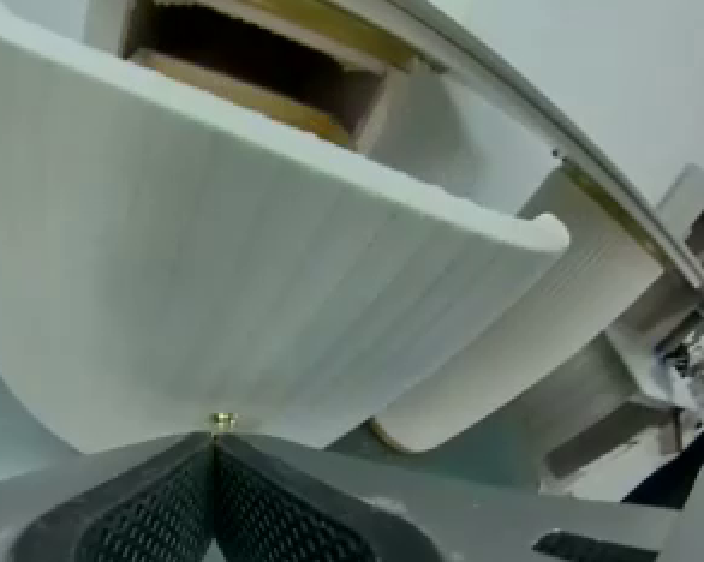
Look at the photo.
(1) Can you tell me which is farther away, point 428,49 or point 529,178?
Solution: Point 529,178 lies farther out.
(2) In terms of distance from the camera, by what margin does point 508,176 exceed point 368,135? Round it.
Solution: About 0.64 m further away.
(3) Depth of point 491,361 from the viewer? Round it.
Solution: I'd say 0.79 m.
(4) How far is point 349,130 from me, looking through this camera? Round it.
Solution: Approximately 0.36 m.
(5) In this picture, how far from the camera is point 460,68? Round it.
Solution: Around 0.26 m.
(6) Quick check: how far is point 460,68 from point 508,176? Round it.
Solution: 0.82 m or so.
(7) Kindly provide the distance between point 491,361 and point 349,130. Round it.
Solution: roughly 0.60 m
